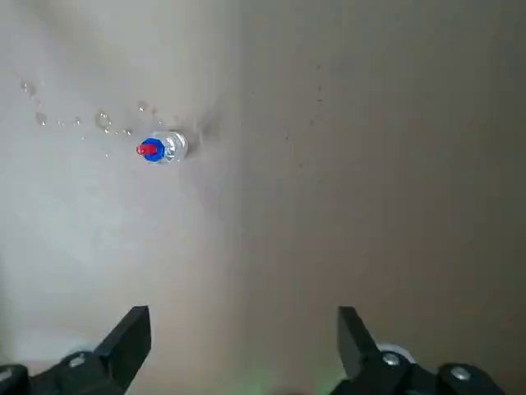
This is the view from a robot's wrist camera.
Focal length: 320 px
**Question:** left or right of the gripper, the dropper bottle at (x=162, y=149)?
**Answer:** Left

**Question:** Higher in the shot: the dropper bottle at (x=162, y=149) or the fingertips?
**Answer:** The dropper bottle at (x=162, y=149)

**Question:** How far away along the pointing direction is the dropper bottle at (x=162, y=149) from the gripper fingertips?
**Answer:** 0.341 m

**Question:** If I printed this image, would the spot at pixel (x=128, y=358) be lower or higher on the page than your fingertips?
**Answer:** Lower

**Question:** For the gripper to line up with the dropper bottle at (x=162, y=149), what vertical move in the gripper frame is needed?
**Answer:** Up 0.091 m

